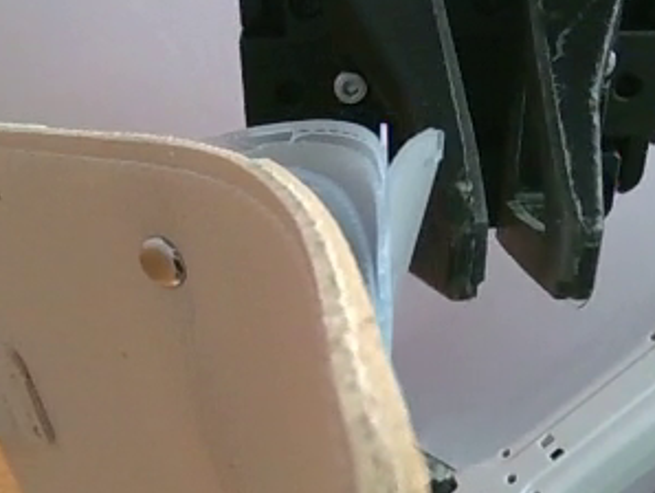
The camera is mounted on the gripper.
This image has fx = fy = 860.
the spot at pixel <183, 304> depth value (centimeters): 11
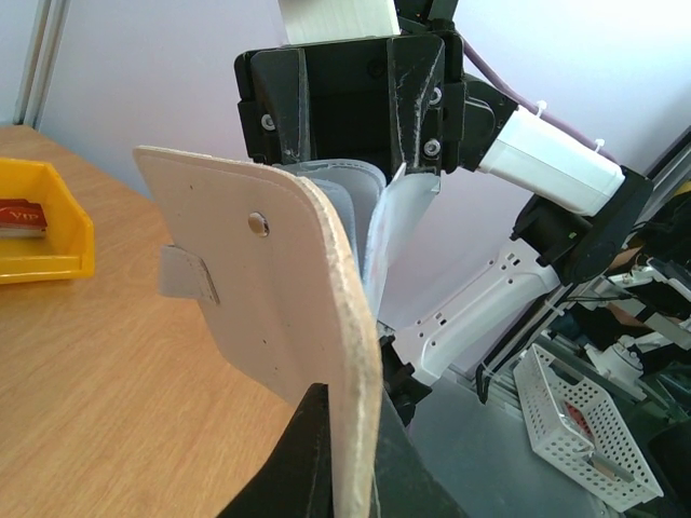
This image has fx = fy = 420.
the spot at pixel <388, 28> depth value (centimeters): 18
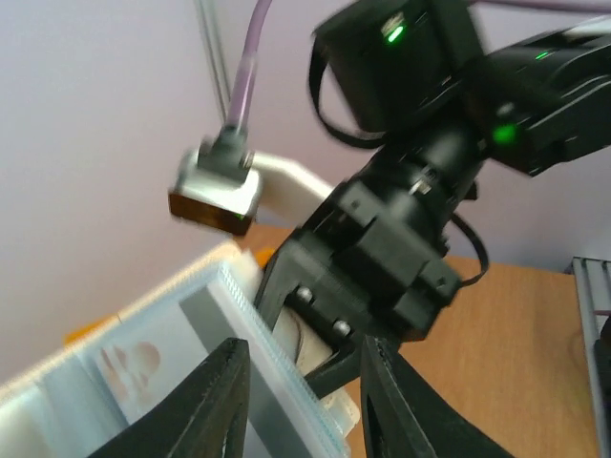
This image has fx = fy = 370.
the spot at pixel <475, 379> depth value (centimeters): 50
